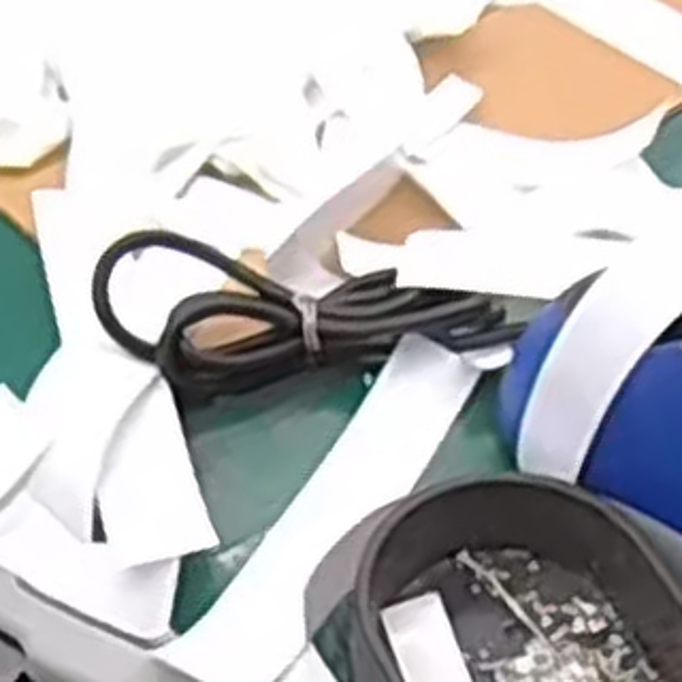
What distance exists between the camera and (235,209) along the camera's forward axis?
0.462 metres

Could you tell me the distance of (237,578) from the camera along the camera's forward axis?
37.2cm

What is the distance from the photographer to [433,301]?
0.419 m

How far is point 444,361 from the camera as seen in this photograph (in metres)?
0.417

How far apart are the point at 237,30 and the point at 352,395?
14.5 cm

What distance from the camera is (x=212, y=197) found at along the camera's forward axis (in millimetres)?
462

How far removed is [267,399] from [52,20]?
166 millimetres

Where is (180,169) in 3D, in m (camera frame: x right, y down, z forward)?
(-0.049, -0.052, 0.465)

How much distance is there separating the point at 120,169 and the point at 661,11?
0.205 meters

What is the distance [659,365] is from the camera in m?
0.338

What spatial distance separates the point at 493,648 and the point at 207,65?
225 mm

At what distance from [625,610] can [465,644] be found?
0.136ft

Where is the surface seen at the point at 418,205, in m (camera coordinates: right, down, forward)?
(0.024, -0.042, 0.463)

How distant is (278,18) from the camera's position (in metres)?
0.501

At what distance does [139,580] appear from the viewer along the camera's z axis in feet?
1.190

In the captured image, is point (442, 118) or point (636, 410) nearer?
point (636, 410)

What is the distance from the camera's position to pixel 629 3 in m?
0.535

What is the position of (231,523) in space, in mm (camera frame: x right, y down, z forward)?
(-29, 48, 386)

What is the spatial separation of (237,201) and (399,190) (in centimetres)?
5.1
